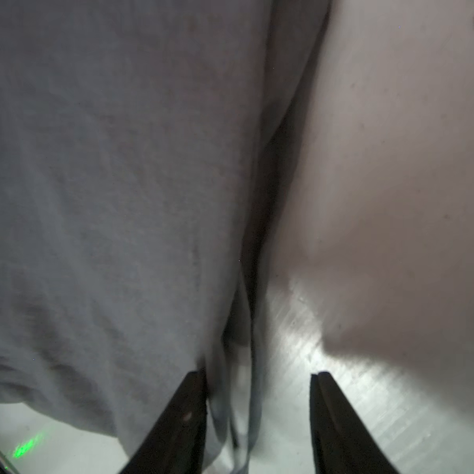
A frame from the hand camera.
the cloth at 87,121 offset from gripper (L/R) ... left by 6.2 centimetres
gripper advance needed to reach the cloth at 87,121 ... 3.5 centimetres
the cloth at 87,121 vertical alignment error from the gripper's centerline, hand camera ... up by 8.0 centimetres
